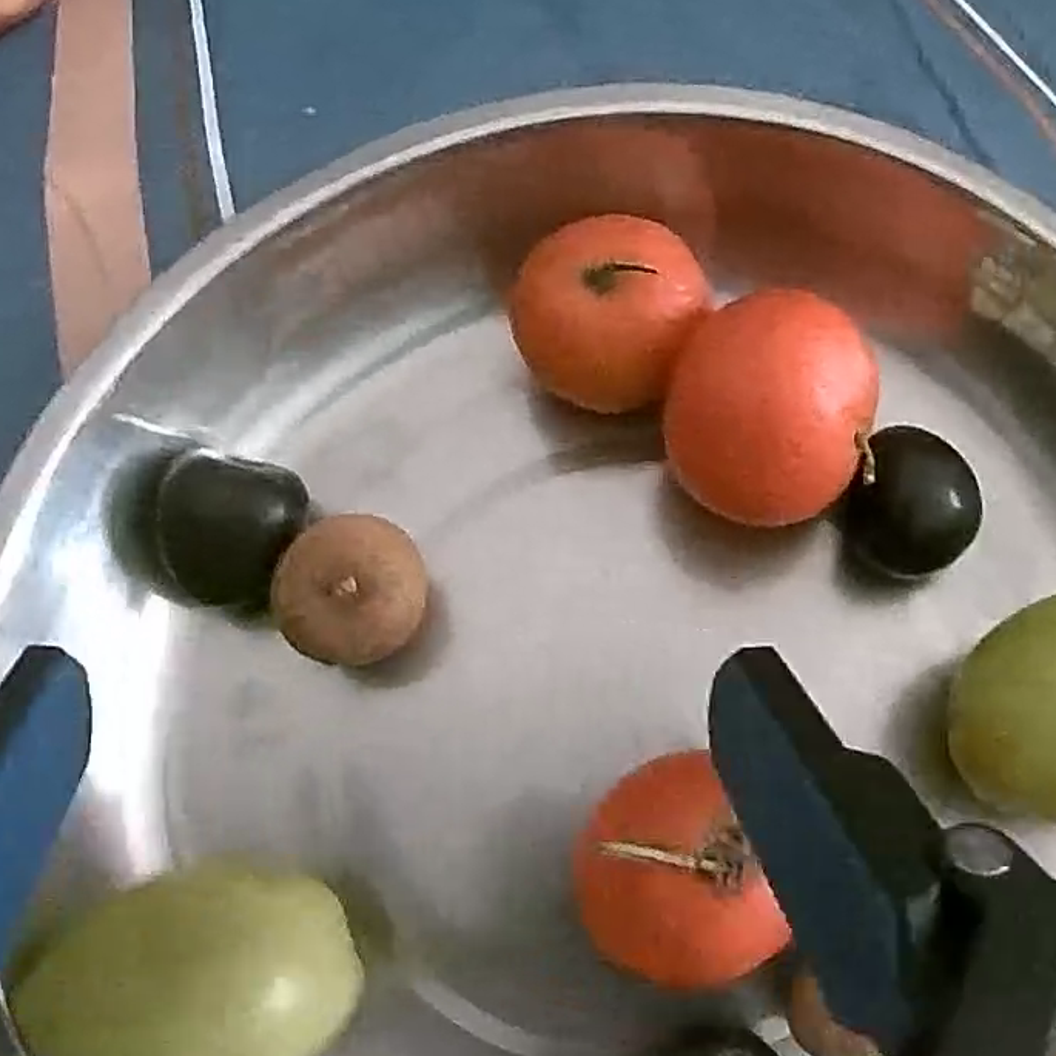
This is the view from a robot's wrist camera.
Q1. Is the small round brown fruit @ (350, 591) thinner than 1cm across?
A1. No.

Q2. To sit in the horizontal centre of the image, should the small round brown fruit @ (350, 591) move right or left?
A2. right

